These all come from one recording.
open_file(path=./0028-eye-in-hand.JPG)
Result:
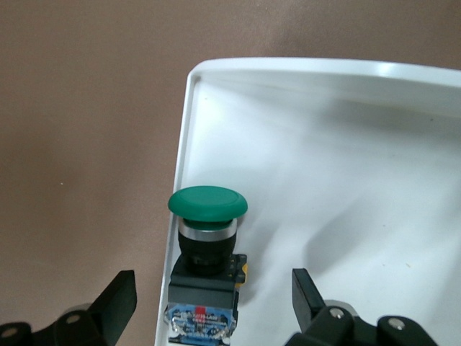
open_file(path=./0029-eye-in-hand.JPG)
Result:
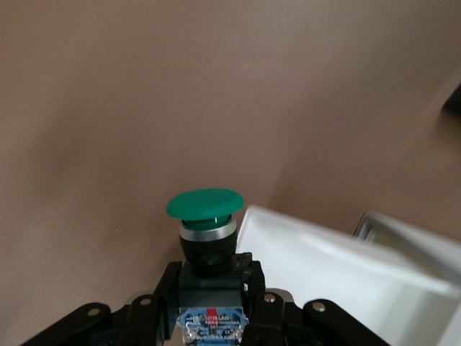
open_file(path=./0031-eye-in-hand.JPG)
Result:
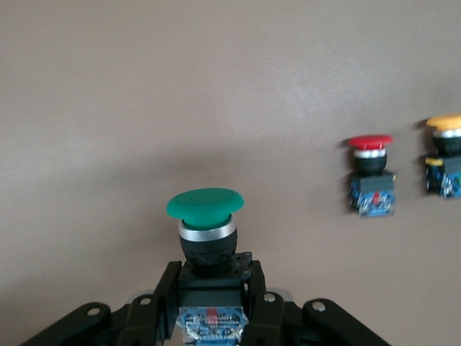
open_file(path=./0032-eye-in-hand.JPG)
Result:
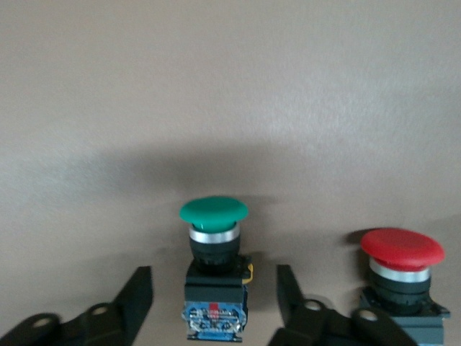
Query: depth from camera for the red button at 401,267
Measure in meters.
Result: The red button at 401,267 sits about 0.143 m away.
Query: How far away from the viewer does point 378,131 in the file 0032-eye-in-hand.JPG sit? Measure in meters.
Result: It's 0.160 m away.
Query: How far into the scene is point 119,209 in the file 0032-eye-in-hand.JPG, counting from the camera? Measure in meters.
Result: Looks like 0.181 m.
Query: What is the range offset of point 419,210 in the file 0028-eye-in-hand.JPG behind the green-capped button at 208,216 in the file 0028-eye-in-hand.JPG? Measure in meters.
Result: It's 0.035 m farther away.
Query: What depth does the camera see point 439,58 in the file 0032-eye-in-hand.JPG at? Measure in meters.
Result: Around 0.153 m.
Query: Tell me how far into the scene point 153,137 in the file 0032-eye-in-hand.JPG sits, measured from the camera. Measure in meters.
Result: I'd say 0.173 m.
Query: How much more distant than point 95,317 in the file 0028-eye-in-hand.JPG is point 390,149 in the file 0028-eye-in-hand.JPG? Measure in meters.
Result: That's about 0.047 m.
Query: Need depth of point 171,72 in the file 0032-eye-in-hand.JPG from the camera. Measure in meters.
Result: Around 0.168 m.
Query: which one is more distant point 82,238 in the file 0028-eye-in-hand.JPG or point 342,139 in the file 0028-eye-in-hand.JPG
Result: I think point 82,238 in the file 0028-eye-in-hand.JPG.
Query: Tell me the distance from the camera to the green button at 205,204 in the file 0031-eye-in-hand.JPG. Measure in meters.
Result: Approximately 0.133 m.
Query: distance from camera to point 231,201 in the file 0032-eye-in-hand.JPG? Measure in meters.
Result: The camera is 0.166 m from point 231,201 in the file 0032-eye-in-hand.JPG.
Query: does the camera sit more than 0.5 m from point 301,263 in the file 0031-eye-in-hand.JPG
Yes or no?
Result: No
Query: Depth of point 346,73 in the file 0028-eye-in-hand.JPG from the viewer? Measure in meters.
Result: 0.091 m from the camera.
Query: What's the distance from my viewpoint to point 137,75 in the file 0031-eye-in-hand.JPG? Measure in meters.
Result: Roughly 0.291 m.
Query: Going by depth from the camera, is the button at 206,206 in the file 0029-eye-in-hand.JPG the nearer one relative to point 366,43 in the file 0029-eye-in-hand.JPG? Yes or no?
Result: Yes
